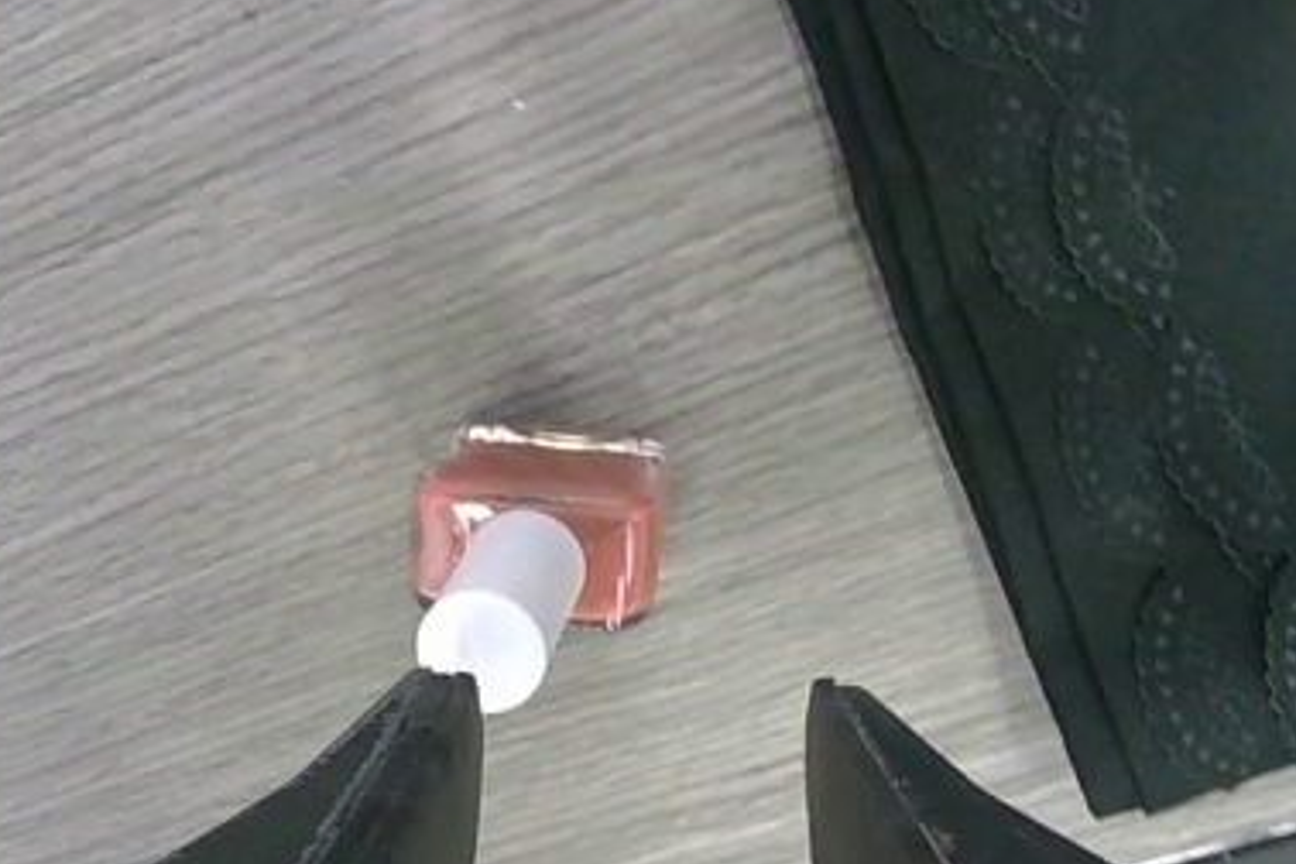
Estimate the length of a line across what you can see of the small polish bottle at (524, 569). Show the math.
Real size ≈ 3.4 cm
Endpoints: (416, 569), (656, 569)
Size in pixels = 656 − 416 = 240 px
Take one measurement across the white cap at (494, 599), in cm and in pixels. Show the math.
Real size ≈ 1.5 cm
Endpoints: (452, 575), (556, 635)
Size in pixels = √((556 − 452)² + (635 − 575)²) = 120 px
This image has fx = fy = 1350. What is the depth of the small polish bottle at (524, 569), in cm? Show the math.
Distance = focal length × real size ÷ size in pixels = 1350 × 3.4 ÷ 240 = 19.1 cm
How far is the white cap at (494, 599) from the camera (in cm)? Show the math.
Distance = focal length × real size ÷ size in pixels = 1350 × 1.5 ÷ 120 = 16.9 cm
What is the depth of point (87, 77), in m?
0.202
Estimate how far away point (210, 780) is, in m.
0.241
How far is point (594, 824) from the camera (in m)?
0.237
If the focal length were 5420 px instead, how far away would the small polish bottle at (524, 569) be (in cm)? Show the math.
Distance = focal length × real size ÷ size in pixels = 5420 × 3.4 ÷ 240 = 76.8 cm
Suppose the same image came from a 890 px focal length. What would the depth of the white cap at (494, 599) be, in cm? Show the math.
Distance = focal length × real size ÷ size in pixels = 890 × 1.5 ÷ 120 = 11.1 cm
